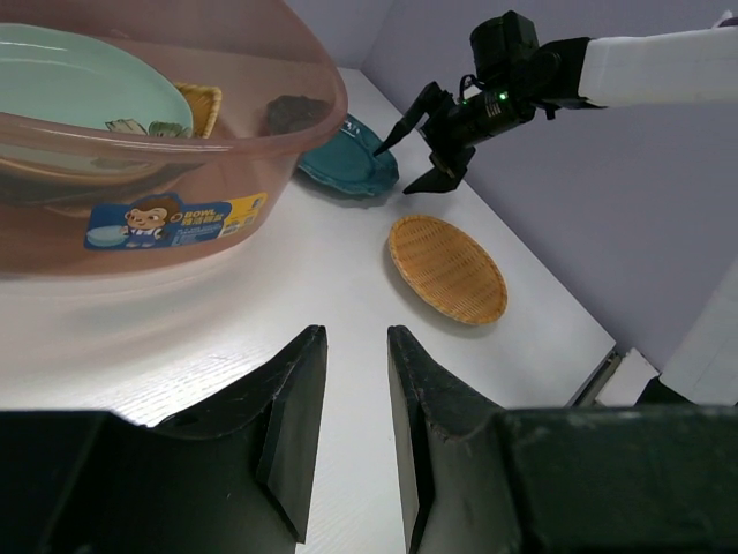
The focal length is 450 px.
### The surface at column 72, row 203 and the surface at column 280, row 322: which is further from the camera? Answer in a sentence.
The surface at column 280, row 322 lies farther out.

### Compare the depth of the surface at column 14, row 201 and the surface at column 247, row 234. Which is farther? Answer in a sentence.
The surface at column 247, row 234 is further away.

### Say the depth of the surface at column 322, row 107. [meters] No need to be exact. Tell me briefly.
Maybe 0.43 meters.

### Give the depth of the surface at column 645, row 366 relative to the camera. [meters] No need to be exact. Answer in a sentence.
It's roughly 0.69 meters from the lens.

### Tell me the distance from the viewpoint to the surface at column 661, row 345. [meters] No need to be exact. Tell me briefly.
Around 0.69 meters.

